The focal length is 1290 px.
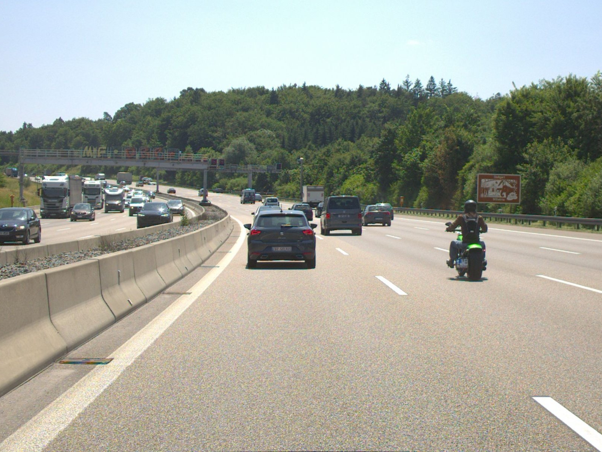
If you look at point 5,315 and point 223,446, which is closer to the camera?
point 223,446

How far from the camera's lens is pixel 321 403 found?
9998 millimetres

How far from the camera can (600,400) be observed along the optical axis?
10128mm

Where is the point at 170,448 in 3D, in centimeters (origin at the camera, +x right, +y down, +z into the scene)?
(-82, 138, 807)

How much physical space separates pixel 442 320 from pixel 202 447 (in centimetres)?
921

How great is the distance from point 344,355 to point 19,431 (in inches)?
198

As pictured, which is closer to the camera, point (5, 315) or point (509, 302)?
point (5, 315)

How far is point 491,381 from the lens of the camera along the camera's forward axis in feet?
36.5

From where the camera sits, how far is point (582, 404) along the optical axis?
9.89m

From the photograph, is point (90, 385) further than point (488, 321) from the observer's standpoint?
No

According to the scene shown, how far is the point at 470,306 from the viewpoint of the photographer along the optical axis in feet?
63.1

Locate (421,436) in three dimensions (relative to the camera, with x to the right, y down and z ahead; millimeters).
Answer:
(801, 1386, 8533)

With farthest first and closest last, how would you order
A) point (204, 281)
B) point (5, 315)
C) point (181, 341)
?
point (204, 281) > point (181, 341) > point (5, 315)

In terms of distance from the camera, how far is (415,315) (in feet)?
58.3

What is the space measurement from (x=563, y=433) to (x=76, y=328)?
21.4ft

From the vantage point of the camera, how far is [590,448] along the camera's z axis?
8.19 m

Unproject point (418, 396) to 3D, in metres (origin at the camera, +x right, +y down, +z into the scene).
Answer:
(0.94, 1.35, 10.27)

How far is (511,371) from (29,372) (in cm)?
434

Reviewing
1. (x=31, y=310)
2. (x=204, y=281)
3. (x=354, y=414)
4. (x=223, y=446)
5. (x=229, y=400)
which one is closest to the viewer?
(x=223, y=446)

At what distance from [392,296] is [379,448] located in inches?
526

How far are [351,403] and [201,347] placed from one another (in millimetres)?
4253

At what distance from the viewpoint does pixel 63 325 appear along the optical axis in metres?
13.0

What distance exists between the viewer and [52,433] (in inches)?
341
